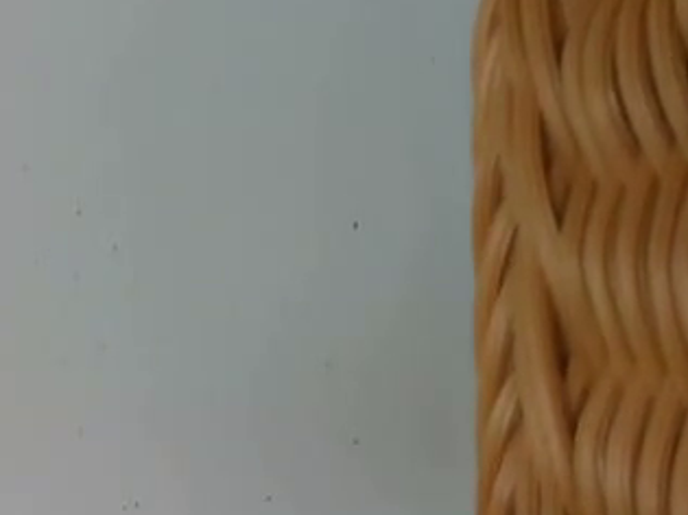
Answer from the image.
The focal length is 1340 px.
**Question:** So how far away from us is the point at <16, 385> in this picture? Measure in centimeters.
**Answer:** 26.6 cm.

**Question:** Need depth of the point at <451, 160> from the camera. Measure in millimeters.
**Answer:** 331 mm.

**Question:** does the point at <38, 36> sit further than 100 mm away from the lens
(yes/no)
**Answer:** Yes.

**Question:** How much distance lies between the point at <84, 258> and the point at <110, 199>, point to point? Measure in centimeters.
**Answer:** 1.4 cm.

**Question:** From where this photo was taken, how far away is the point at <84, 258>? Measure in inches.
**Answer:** 10.8 in.

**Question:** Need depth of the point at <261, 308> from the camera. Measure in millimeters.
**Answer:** 299 mm.

